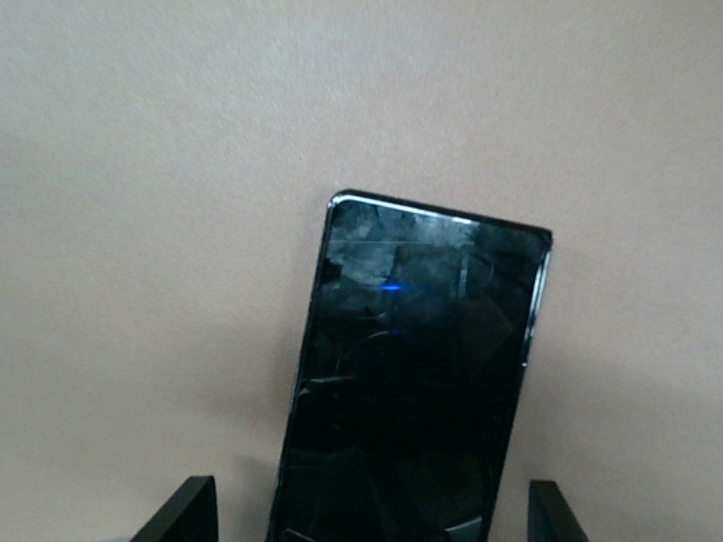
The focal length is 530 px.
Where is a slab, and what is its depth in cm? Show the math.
Position in the image: (405, 408)
Endpoints: (292, 407), (506, 448)
Size in the image = sqrt((506 - 292)^2 + (448 - 407)^2) = 218 px
Real size: about 7.1 cm
Depth = focal length * real size / size in the image = 530 * 7.1 / 218 = 17.3 cm
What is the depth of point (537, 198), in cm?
17.4
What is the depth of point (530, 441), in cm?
18.1
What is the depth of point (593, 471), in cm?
18.3
